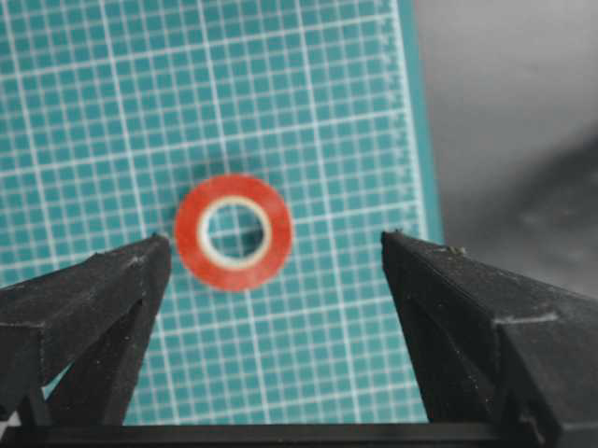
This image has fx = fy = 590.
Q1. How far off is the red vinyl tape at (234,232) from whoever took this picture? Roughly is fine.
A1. It's roughly 13 inches from the lens.

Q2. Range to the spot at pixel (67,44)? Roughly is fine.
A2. Somewhere near 12 inches.

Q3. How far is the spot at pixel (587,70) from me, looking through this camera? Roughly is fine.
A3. I'd say 13 inches.

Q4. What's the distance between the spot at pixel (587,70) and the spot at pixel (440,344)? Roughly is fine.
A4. Somewhere around 10 inches.

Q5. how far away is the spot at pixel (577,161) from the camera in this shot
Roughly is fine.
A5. About 13 inches from the camera.

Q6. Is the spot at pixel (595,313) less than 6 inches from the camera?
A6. yep

